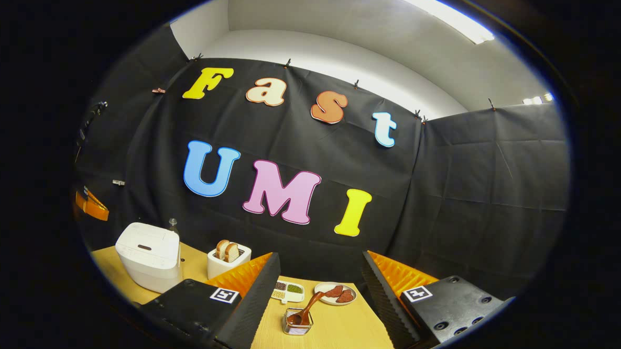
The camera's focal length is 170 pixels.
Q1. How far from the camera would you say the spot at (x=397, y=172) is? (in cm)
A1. 99.0

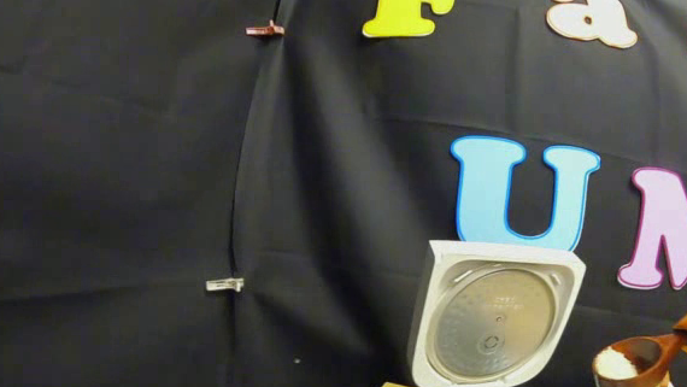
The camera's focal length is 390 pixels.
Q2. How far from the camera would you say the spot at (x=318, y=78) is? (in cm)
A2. 97.5

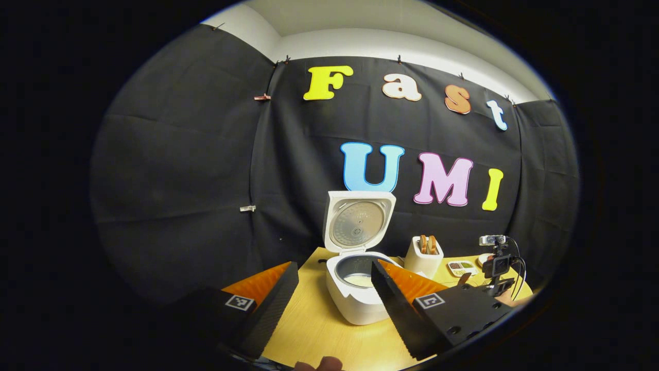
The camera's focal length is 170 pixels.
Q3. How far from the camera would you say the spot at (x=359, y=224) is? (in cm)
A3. 54.0

